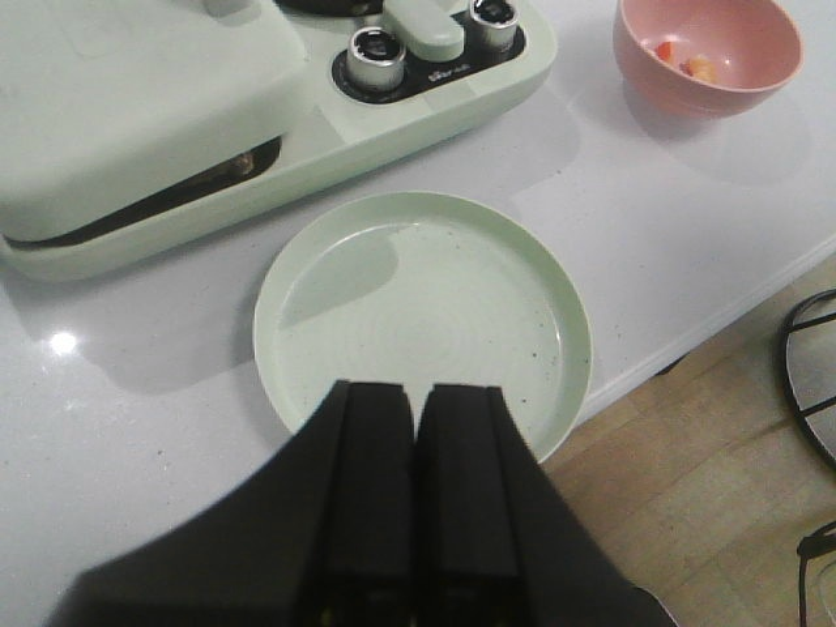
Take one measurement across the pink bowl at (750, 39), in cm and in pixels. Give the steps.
Actual size ≈ 12.9 cm
Edge pixels: (615, 58), (801, 58)
Size in pixels = 801 − 615 = 186 px
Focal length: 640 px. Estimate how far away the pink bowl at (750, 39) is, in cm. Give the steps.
Distance from the camera = focal length × actual size ÷ size in pixels = 640 × 12.9 ÷ 186 = 44.4 cm
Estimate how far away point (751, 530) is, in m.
1.11
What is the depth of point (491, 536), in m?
0.08
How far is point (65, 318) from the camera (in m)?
0.35
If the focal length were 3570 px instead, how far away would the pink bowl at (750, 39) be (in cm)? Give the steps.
Distance from the camera = focal length × actual size ÷ size in pixels = 3570 × 12.9 ÷ 186 = 247.6 cm
